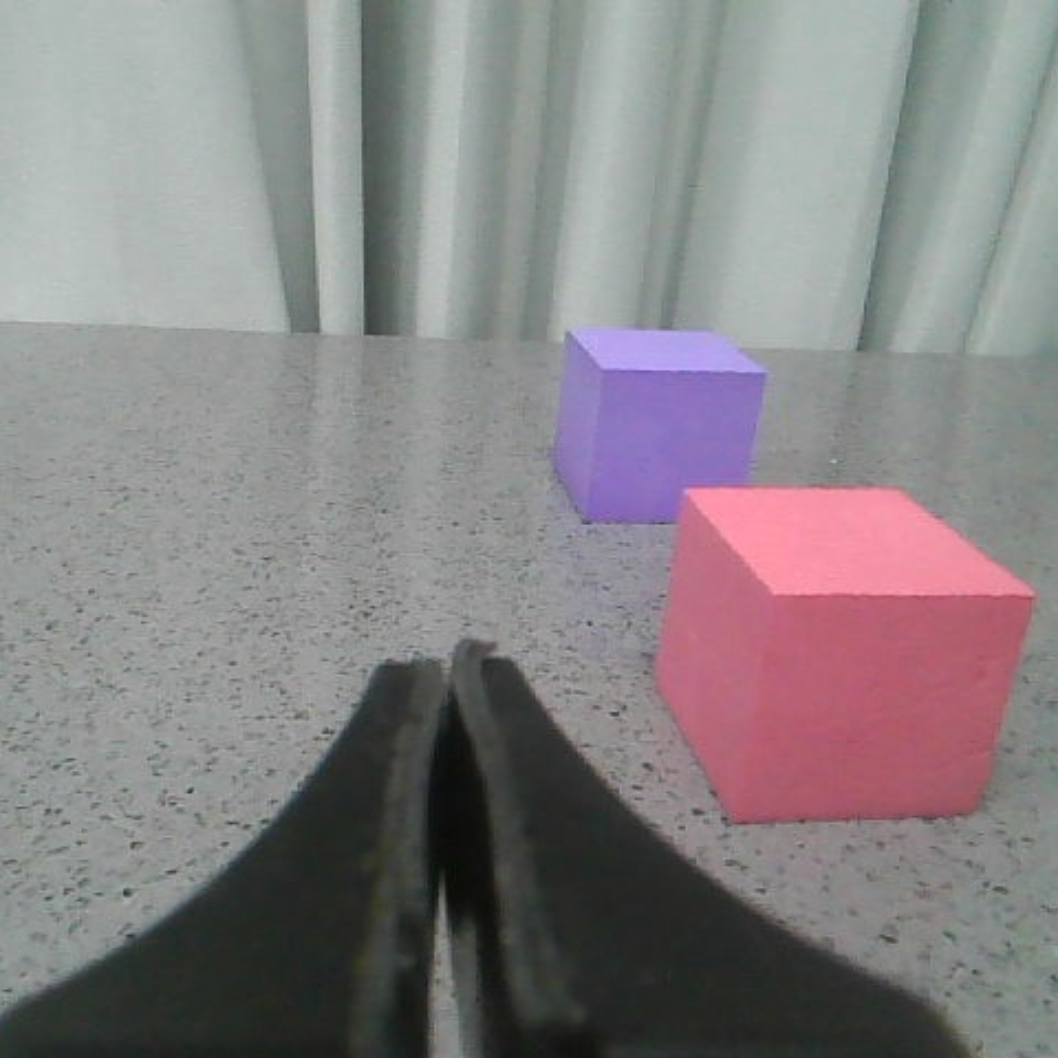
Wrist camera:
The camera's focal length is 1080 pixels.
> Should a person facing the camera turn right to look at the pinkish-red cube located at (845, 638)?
no
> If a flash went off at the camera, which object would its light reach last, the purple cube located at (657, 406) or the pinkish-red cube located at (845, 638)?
the purple cube
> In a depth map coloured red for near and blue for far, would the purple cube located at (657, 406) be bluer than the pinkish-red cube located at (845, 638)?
yes
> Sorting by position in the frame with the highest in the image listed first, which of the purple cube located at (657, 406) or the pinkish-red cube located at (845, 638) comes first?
the purple cube
